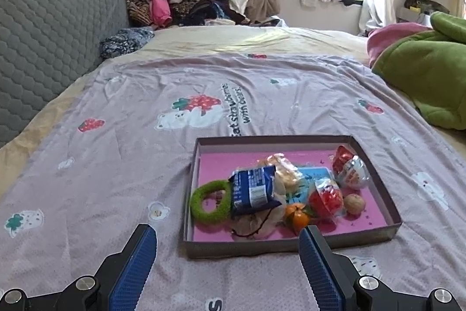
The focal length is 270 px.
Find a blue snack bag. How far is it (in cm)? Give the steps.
Position in the image: (254, 189)
Edges: (249, 169), (256, 212)
Apparent span = √((256 − 249)² + (212 − 169)²) = 44 px
Actual span ≈ 5.9 cm
Distance from the camera = focal length × actual span / apparent span = 270 × 5.9 / 44 = 36.2 cm
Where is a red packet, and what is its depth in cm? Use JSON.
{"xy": [326, 198], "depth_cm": 33.6}
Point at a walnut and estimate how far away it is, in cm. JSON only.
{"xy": [354, 204], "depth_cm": 35.2}
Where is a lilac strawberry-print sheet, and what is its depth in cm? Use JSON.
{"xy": [146, 131], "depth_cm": 54.6}
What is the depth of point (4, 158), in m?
0.474
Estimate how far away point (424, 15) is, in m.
1.966
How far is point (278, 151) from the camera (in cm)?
48.9
